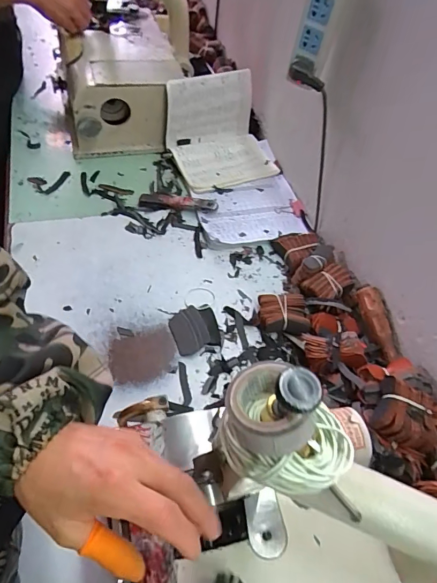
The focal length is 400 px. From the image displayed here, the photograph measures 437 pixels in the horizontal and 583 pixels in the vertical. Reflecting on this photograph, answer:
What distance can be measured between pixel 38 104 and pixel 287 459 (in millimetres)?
980

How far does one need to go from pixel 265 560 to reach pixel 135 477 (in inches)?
6.63

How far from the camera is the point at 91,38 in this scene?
815 mm

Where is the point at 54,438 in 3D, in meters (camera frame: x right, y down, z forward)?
(-0.113, 0.101, 0.276)

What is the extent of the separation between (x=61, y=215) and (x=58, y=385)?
20.16 inches

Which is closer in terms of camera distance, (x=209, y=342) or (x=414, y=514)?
(x=414, y=514)

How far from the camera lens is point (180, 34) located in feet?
2.997

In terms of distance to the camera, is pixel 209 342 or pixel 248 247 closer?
pixel 209 342

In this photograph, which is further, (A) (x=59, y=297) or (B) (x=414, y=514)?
(A) (x=59, y=297)

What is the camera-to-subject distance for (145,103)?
0.775 metres

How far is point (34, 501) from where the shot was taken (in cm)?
26.0

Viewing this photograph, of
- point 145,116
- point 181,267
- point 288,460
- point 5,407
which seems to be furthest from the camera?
point 145,116

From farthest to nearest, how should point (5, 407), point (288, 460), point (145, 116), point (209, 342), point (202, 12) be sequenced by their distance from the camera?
point (202, 12) > point (145, 116) > point (209, 342) > point (5, 407) > point (288, 460)

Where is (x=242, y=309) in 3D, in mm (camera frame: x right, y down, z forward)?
(39, 29, 659)

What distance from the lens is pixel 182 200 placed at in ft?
2.475

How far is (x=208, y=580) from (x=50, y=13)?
90.0cm

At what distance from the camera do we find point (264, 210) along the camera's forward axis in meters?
0.775

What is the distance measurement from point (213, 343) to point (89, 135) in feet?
1.720

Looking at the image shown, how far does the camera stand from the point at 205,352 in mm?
603

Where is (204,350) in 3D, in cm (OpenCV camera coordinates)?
(-2.1, 8.9, 60.4)

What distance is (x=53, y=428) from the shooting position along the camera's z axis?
0.280 meters

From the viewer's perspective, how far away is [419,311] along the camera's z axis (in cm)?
53.4

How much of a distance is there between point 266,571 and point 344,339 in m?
0.319
